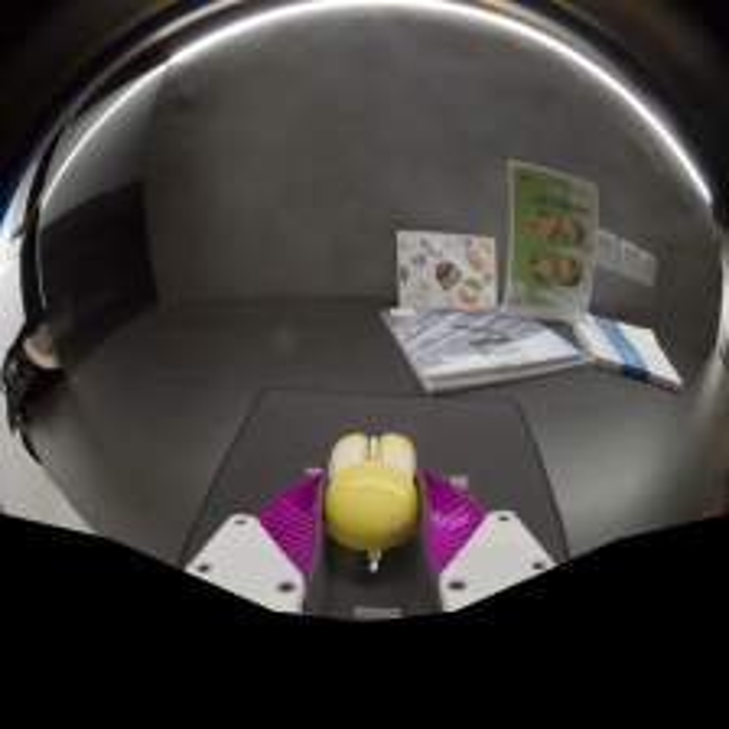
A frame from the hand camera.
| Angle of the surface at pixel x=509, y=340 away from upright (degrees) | 89° |
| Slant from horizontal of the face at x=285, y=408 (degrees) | 3° |
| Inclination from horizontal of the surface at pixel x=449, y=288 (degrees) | 72° |
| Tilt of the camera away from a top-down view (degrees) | 57° |
